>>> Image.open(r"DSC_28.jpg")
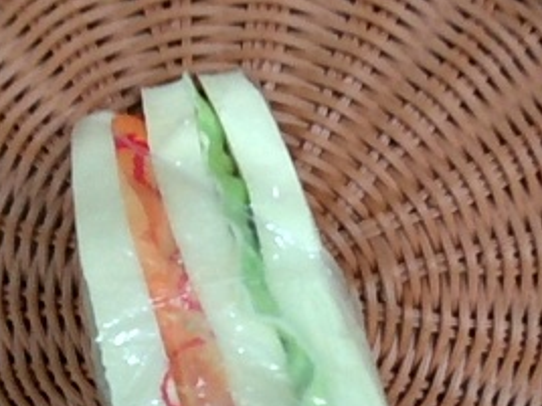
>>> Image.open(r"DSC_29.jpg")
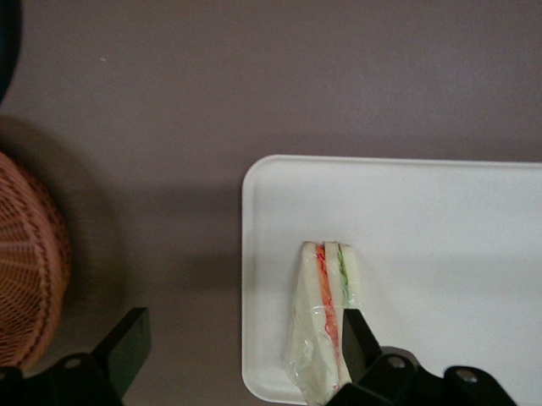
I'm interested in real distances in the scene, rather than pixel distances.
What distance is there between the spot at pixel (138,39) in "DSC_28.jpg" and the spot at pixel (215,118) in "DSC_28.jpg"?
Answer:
Approx. 1.8 in
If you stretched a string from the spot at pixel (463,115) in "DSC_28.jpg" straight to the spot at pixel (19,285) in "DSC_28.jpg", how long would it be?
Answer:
Approx. 5.2 in
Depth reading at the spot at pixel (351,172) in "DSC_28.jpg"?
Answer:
Approx. 8.4 in
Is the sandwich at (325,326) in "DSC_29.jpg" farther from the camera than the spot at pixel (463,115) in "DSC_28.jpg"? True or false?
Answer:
True
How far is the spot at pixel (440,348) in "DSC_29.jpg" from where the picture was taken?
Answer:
Approx. 13.2 in
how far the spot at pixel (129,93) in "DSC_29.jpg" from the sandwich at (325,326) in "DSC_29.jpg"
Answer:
Approx. 11.0 in
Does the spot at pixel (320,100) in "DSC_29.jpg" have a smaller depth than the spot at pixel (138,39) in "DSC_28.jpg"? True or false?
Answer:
False
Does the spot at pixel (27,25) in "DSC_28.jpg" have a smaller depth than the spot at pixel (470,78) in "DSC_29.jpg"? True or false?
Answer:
True
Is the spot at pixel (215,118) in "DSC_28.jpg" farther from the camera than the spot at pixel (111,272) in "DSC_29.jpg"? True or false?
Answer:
False
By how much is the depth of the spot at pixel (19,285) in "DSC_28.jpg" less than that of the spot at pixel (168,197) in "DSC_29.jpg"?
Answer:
4.3 in
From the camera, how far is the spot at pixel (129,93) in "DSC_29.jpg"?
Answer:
Approx. 12.3 in
